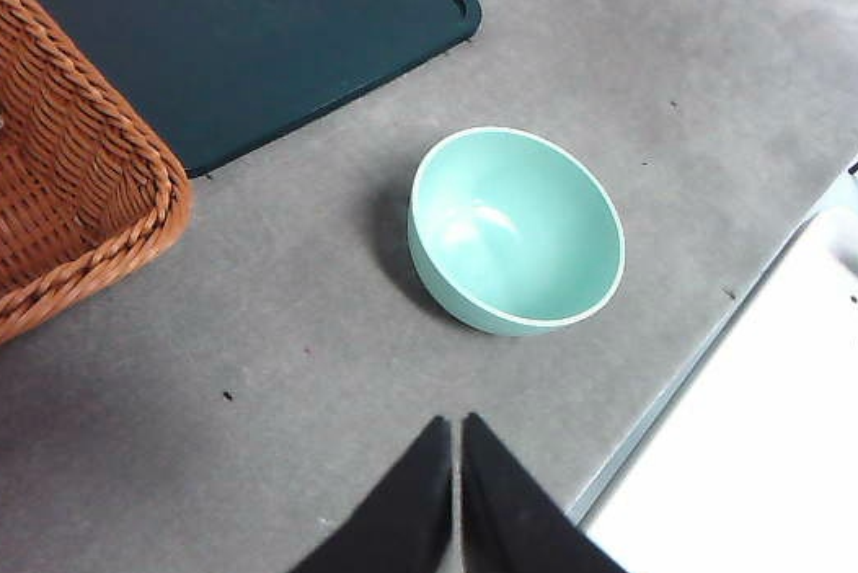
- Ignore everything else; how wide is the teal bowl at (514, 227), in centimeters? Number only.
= 12.1
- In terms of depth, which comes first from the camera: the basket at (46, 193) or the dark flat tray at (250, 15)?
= basket
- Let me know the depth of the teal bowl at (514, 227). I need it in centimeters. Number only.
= 44.9
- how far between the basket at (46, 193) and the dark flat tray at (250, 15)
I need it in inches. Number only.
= 6.8
